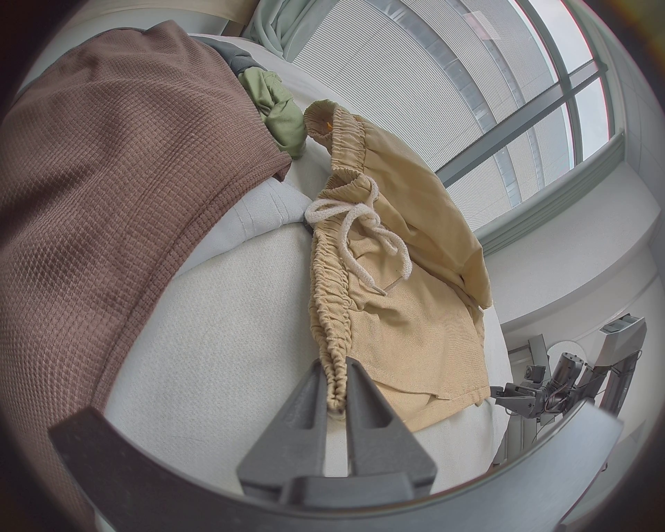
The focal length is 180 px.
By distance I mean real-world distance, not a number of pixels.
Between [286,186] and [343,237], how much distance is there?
59mm

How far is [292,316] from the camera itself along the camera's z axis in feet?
0.321

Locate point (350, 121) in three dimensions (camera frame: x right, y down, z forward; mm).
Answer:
(17, -129, 132)

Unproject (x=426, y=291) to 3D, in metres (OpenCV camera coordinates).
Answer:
(0.107, 0.028, 0.188)

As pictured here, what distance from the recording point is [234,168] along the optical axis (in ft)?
0.237

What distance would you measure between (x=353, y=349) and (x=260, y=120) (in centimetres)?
18.0

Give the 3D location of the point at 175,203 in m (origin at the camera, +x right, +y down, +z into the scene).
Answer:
(-0.060, -0.024, 0.053)

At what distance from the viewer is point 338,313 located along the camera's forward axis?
0.096 m

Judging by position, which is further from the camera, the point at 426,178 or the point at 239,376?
the point at 426,178

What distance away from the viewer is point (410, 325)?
0.466ft

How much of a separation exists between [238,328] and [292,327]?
0.097ft

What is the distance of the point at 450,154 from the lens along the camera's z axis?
1061 mm

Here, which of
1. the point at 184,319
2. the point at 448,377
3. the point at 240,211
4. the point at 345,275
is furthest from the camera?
the point at 448,377

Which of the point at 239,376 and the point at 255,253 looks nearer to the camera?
the point at 239,376

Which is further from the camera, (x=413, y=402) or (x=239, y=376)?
(x=413, y=402)

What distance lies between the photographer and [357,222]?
0.135 m

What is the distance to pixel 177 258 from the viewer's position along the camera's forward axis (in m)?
0.056

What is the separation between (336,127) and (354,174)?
0.051 meters

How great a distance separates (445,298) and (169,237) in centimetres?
27.6

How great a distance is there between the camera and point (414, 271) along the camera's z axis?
18.9cm

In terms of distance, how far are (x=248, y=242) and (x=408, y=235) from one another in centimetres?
14.6

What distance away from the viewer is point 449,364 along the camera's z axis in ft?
0.494

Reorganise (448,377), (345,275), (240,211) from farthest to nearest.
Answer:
(448,377) > (345,275) > (240,211)
